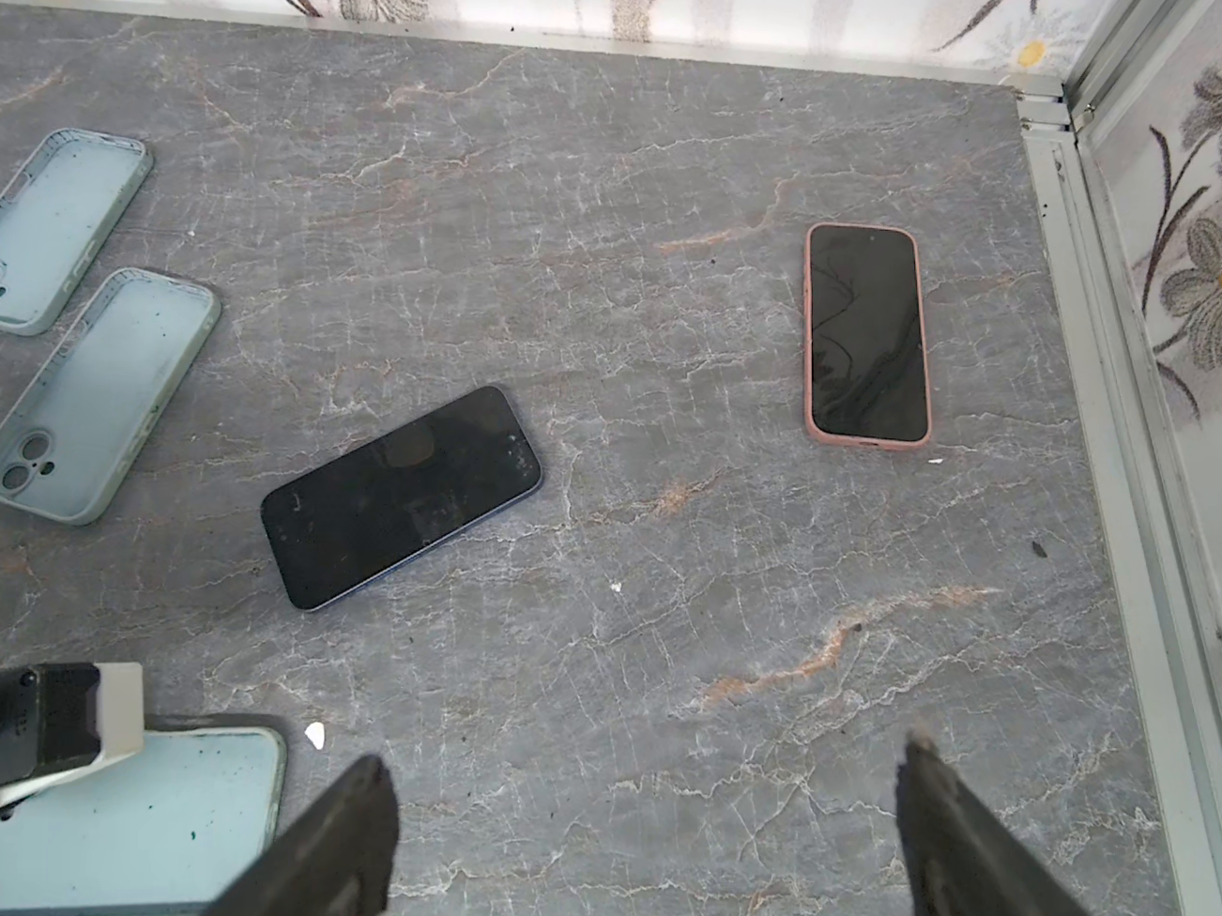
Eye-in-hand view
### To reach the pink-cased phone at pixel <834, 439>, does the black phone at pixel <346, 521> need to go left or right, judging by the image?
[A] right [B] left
[A]

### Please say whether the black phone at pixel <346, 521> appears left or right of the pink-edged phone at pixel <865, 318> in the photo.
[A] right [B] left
[B]

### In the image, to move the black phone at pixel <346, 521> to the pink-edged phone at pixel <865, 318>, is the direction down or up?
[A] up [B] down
[A]

